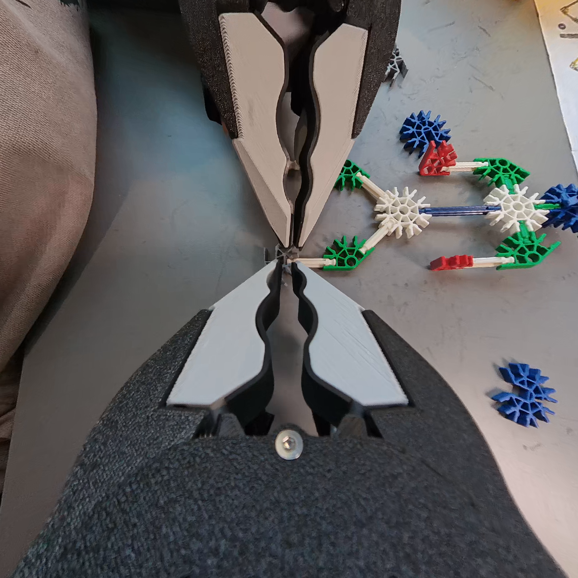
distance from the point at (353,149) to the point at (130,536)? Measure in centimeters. 22.4 cm
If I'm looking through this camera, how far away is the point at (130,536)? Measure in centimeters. 4.0 cm
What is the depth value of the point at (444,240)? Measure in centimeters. 17.8 cm
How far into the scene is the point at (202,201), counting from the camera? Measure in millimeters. 174 mm
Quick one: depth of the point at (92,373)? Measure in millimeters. 149 mm
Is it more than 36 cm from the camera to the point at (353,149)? no
